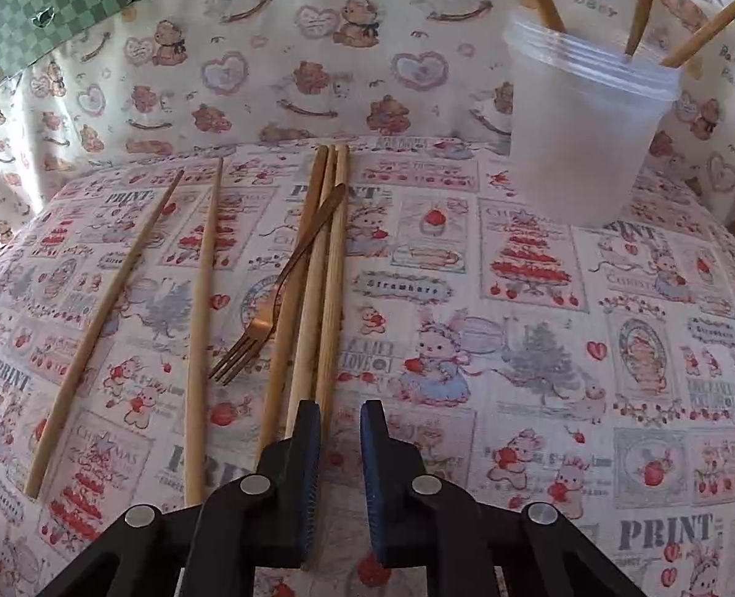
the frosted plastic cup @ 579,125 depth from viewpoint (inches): 6
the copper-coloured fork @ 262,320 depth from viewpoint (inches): 6
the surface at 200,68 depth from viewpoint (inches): 8
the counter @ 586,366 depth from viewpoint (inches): 5
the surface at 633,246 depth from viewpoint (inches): 7
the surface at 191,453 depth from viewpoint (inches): 5
